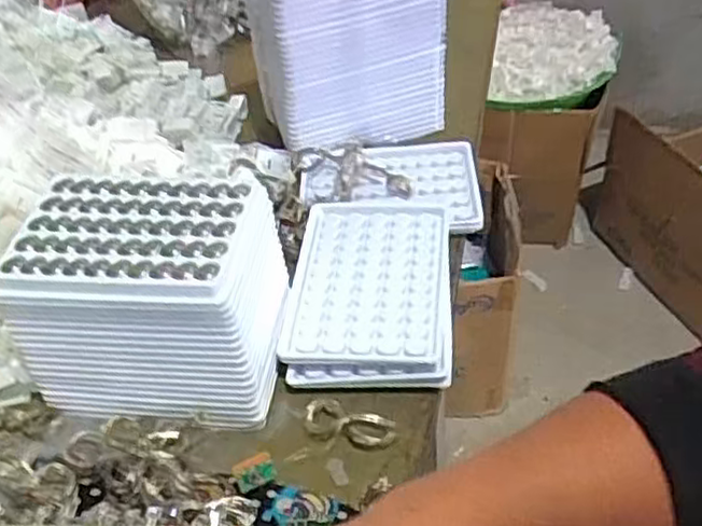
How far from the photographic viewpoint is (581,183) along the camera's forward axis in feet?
4.853

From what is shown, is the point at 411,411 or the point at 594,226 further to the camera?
the point at 594,226

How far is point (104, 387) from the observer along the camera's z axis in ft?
1.393

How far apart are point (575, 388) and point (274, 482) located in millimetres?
1002

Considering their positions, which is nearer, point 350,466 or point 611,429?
point 611,429

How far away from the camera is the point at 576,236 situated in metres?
1.518

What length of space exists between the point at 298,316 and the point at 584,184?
116.0cm

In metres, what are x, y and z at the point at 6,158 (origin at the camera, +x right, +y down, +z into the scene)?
(-0.223, -0.067, 0.497)

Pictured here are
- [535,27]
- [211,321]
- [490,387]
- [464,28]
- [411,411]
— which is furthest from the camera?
[535,27]

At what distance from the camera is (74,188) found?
43.7 centimetres

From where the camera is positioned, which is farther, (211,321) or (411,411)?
(411,411)

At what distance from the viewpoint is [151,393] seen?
0.423 metres

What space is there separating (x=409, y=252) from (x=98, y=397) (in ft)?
0.673

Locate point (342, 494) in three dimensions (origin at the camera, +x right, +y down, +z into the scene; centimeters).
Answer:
(-0.4, 11.9, 39.0)

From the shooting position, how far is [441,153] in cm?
57.7

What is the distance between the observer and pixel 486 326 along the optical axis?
110.1 cm

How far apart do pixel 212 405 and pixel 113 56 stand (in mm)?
433

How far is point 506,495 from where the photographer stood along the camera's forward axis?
291mm

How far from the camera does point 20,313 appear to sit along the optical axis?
1.304 feet

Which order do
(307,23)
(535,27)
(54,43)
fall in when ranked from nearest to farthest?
(307,23)
(54,43)
(535,27)

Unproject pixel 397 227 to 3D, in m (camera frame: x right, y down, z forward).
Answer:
(0.031, -0.023, 0.500)

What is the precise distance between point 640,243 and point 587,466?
1.142m

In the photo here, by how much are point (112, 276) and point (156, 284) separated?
0.025 metres
